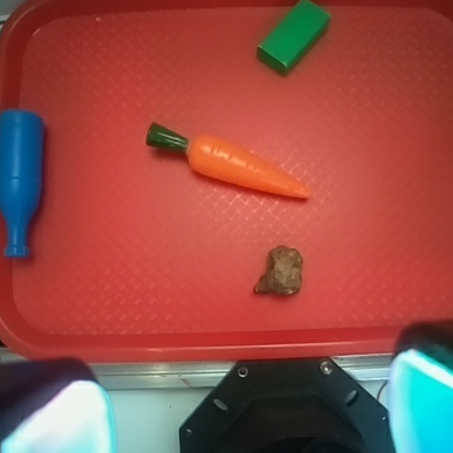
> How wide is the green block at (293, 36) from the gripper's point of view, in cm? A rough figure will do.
~3 centimeters
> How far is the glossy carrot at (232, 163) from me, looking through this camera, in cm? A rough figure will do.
~29 centimeters
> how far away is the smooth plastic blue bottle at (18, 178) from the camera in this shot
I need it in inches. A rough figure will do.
~11 inches
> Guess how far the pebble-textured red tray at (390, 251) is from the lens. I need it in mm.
~305 millimeters
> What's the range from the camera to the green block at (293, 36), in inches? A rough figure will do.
~12 inches
